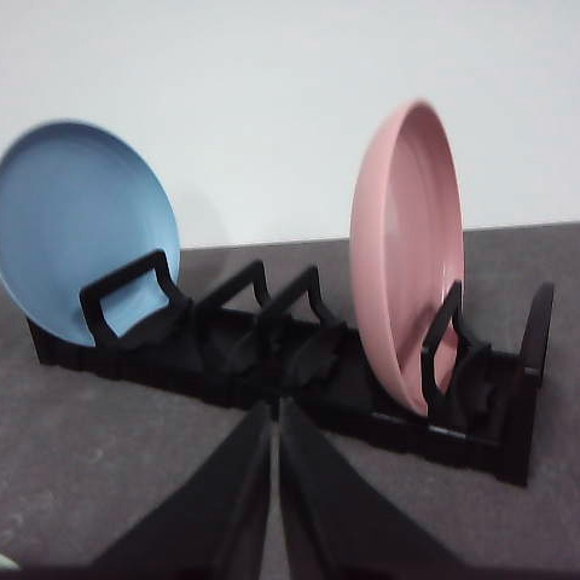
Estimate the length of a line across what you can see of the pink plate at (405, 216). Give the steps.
Physical size ~ 17.0 cm
Edges: (407, 105), (407, 406)
Apparent size = 406 - 105 = 301 px
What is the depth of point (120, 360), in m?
0.453
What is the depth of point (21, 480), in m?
0.357
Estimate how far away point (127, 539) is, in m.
0.073
